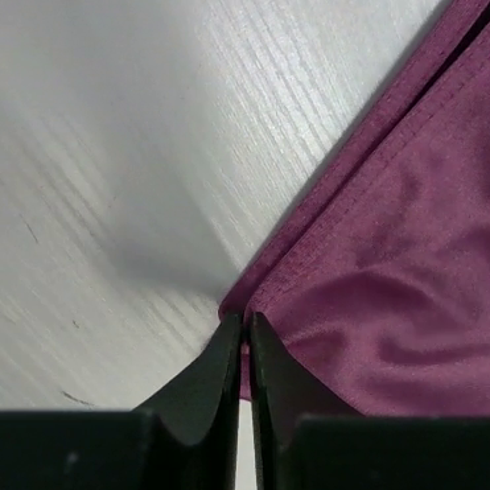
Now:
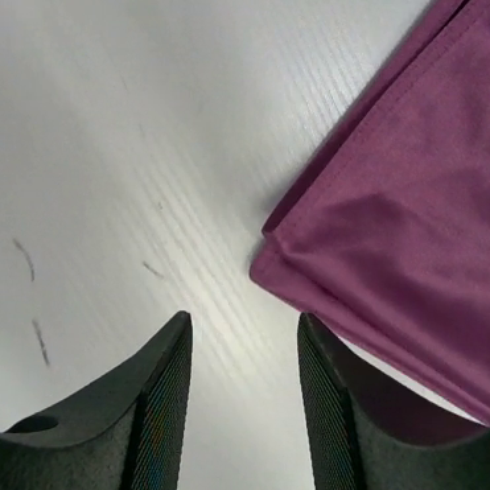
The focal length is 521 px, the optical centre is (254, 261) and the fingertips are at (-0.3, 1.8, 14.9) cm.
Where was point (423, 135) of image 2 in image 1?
[427, 193]
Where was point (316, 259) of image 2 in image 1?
[292, 349]
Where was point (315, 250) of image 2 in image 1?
[290, 338]
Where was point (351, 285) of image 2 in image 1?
[337, 376]
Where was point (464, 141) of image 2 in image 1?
[478, 196]
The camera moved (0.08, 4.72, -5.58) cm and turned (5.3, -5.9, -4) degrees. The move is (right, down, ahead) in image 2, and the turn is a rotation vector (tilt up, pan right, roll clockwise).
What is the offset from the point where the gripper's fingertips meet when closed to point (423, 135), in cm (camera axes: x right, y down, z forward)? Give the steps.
Match in image 1: (427, 193)
Lens distortion: small
Without the rotation = (427, 193) rotated by (-5.3, 5.9, 4) degrees = (490, 254)
Shift in y = 254 - 135 = 119 px
Pixels from centre = 254 - 261 = -7 px
Depth = (focal length * move down - pixels from centre * move ahead) / shift = (521 * 4.72 - (-7) * (-5.58)) / 119 = (2459.12 - 39.06) / 119 = 2420.06 / 119 = 20.3 cm
Right of the camera = (x - centre x) * depth / focal length = (423 - 254) * 20.3 / 521 = 6.6 cm
Down from the camera = (y - centre y) * depth / focal length = (135 - 261) * 20.3 / 521 = -4.9 cm
Offset = (right, down, depth) - fingertips = (6.6, -4.9, 20.3) - (-0.3, 1.8, 14.9) = (6.9, -6.7, 5.4) cm
Between the fingers? no
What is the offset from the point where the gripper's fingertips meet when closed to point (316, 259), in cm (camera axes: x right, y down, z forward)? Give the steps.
Match in image 1: (292, 349)
Lens distortion: small
Without the rotation = (292, 349) rotated by (-5.3, 5.9, 4) degrees = (340, 405)
Shift in y = 405 - 259 = 146 px
Pixels from centre = 405 - 261 = 144 px
Depth = (focal length * move down - pixels from centre * move ahead) / shift = (521 * 4.72 - 144 * (-5.58)) / 146 = (2459.12 - (-803.52)) / 146 = 3262.64 / 146 = 22.3 cm
Right of the camera = (x - centre x) * depth / focal length = (316 - 254) * 22.3 / 521 = 2.7 cm
Down from the camera = (y - centre y) * depth / focal length = (259 - 261) * 22.3 / 521 = -0.1 cm
Offset = (right, down, depth) - fingertips = (2.7, -0.1, 22.3) - (-0.3, 1.8, 14.9) = (3.0, -1.9, 7.4) cm
Between the fingers? no
